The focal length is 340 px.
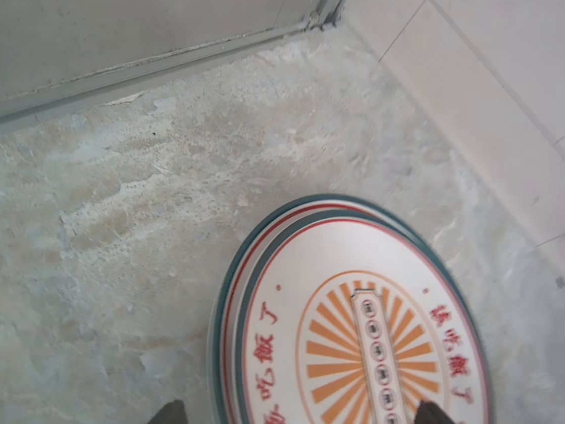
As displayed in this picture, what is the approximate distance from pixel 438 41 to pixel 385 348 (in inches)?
14.02

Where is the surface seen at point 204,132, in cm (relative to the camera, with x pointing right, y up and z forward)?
(-5.7, 5.4, 25.6)

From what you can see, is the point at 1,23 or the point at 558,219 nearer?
the point at 1,23

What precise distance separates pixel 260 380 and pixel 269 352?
0.014 metres

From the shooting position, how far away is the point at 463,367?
0.216 metres

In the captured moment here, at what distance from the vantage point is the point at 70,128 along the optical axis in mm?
215

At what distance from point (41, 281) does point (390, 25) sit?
1.447 feet

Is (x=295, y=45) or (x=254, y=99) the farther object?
(x=295, y=45)

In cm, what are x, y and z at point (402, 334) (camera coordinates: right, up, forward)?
(7.9, -7.6, 21.2)

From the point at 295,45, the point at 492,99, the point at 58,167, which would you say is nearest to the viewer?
the point at 58,167

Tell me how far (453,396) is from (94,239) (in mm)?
235

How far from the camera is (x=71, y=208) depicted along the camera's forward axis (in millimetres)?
194

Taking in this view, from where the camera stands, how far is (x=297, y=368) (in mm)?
172

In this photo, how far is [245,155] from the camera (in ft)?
0.861

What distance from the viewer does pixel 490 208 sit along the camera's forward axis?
15.05 inches

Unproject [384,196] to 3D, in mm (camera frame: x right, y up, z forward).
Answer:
(96, 12, 312)

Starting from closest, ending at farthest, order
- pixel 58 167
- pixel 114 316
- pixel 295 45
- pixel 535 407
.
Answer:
pixel 114 316
pixel 58 167
pixel 535 407
pixel 295 45

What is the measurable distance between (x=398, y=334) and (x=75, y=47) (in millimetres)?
305

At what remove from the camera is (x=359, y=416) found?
0.577 ft

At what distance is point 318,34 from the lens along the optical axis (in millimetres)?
386

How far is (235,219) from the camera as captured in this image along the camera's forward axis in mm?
234

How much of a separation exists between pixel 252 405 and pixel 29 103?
0.258m
